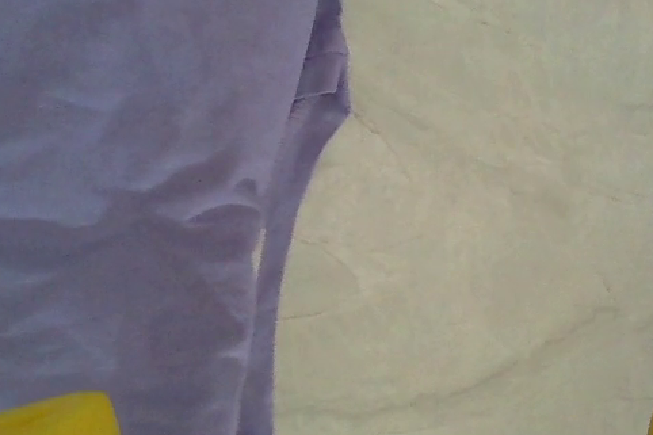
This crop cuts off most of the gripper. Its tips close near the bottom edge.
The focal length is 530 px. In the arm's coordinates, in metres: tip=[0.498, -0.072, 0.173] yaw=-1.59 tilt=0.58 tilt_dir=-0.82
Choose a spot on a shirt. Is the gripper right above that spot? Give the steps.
Shirt: pixel (115, 163)
Going straight down, the gripper lands at: (240, 290)
Error right in the image ≈ -0.043 m
Error up in the image ≈ 0.050 m
Image right, in the arm's axes = (cos(yaw), sin(yaw)) = (cos(-1.59), sin(-1.59)) = (-0.019, -1.000)
Image up, in the arm's axes = (-sin(yaw), cos(yaw)) = (1.000, -0.019)
Move = error right · image right + error up · image up = -0.043 · (-0.019, -1.000) + 0.050 · (1.000, -0.019) = (0.051, 0.042) m
Goal = tip + move = (0.498, -0.072) + (0.051, 0.042) = (0.549, -0.030) m
Distance to move = √(0.051² + 0.042²) = 0.066 m
Lined up (within 0.02 m)? 0.066 ≥ 0.02, so no
